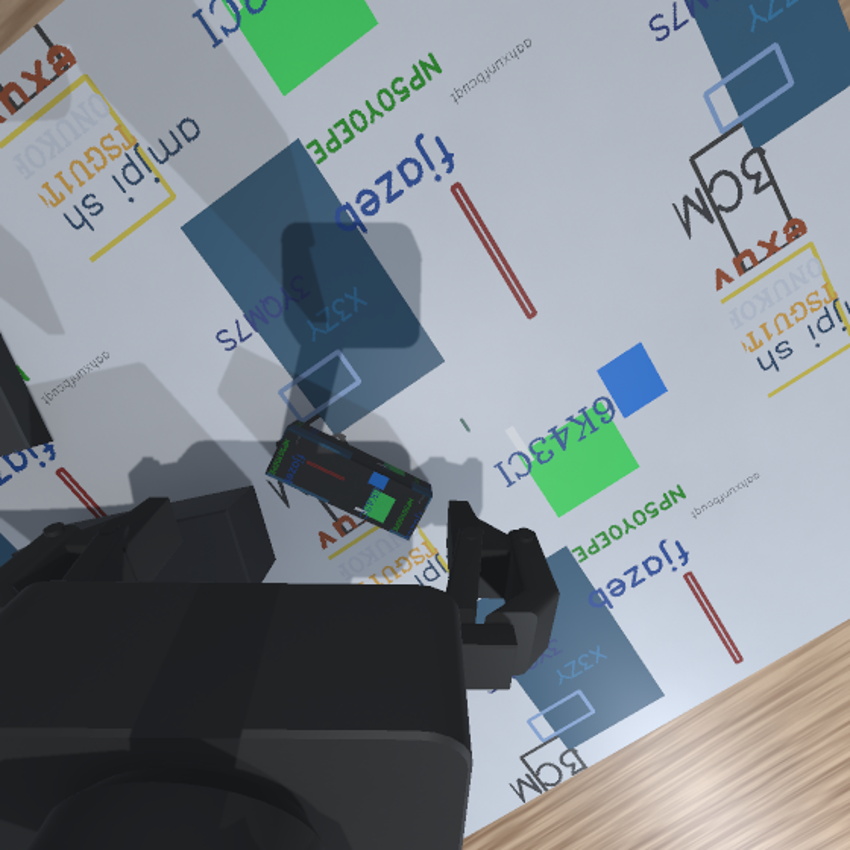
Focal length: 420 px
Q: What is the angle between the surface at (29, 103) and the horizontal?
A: 0 deg
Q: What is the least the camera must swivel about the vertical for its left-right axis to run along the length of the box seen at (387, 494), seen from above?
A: 27 deg
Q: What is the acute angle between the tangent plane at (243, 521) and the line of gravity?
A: 0 deg
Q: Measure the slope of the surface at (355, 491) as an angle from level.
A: 0 deg
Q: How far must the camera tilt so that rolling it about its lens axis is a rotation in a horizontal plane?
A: 11 deg
